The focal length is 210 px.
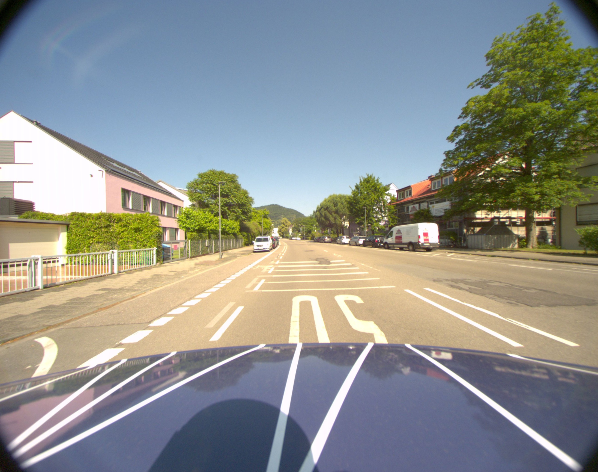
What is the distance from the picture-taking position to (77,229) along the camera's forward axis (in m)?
11.7

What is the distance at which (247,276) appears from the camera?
30.2 feet

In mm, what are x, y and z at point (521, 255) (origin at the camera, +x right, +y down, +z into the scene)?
(14575, 1098, 13800)

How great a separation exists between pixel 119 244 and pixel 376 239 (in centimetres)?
2305

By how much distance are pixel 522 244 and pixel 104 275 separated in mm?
28415

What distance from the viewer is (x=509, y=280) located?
707 centimetres

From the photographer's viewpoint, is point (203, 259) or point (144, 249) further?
point (203, 259)

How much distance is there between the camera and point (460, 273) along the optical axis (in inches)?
334

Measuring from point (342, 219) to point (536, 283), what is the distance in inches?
1576

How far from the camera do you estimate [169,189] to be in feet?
102

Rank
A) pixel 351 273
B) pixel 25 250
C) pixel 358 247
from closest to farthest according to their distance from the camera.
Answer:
1. pixel 351 273
2. pixel 25 250
3. pixel 358 247

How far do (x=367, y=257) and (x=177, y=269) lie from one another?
11.8m

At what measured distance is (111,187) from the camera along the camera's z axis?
16.1m

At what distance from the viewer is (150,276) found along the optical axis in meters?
9.45

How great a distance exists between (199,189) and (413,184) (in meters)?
32.6

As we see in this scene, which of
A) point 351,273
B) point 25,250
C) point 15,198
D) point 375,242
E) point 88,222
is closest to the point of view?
point 351,273

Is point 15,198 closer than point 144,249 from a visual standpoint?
No

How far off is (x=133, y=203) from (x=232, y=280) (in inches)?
647

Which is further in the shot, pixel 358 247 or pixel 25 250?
pixel 358 247

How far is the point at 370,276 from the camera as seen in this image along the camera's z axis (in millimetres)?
8085

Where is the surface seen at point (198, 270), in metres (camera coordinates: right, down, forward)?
(-5.49, 1.73, 11.30)

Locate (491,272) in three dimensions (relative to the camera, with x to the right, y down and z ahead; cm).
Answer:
(767, 138, 840)

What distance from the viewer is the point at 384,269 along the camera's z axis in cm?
951
